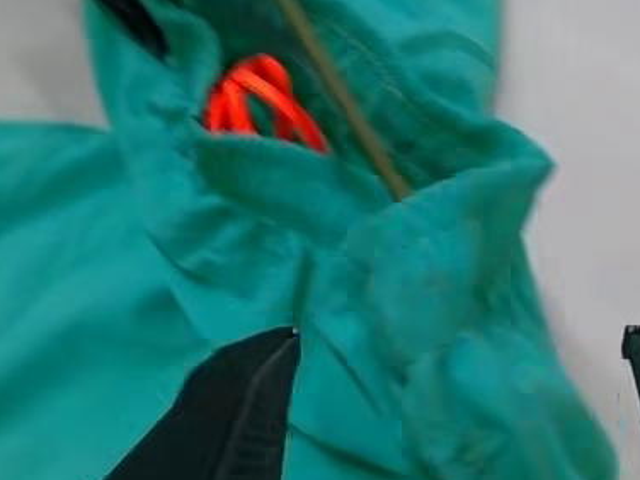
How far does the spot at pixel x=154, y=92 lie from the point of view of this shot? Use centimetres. 27
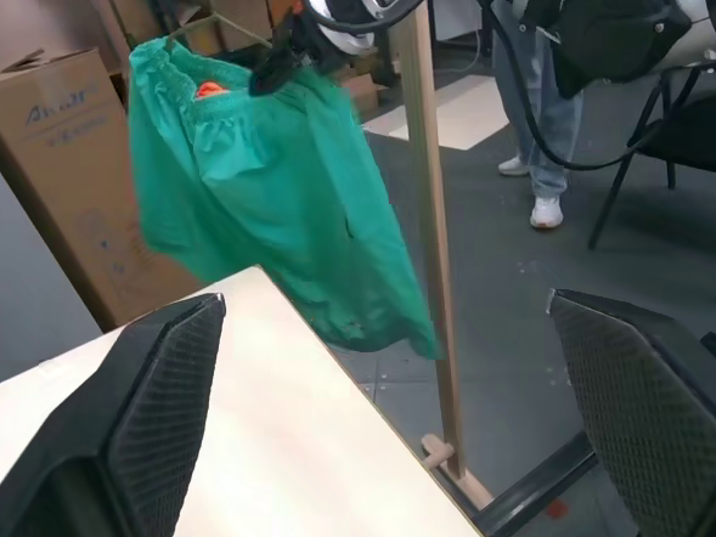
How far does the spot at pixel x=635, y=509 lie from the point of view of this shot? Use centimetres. 8
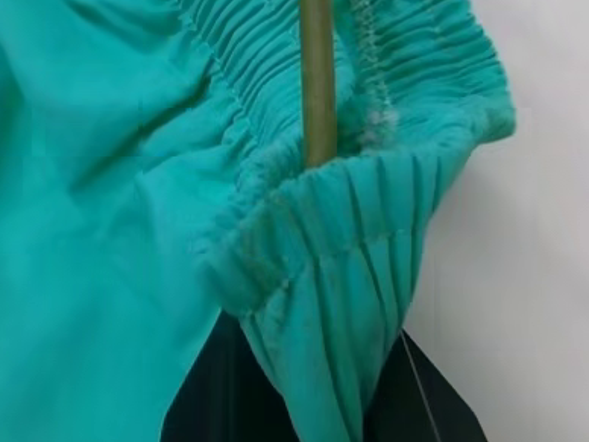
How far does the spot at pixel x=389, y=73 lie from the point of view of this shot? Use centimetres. 9
